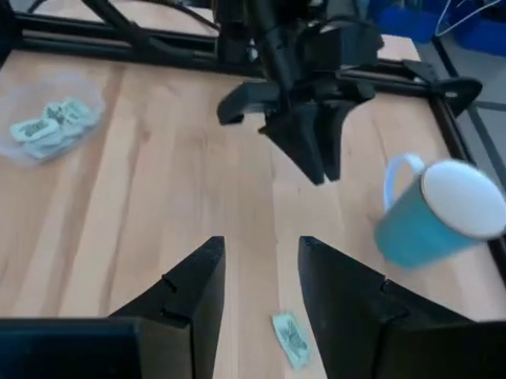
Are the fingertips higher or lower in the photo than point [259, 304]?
higher

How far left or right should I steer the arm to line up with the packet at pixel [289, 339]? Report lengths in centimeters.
right: 5.5cm

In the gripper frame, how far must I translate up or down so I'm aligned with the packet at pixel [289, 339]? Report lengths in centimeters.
down: 22.4cm

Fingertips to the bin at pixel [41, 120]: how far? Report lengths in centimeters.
44.1cm

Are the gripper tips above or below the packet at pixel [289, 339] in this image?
above

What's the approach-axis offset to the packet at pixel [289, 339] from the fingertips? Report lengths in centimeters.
19.2cm

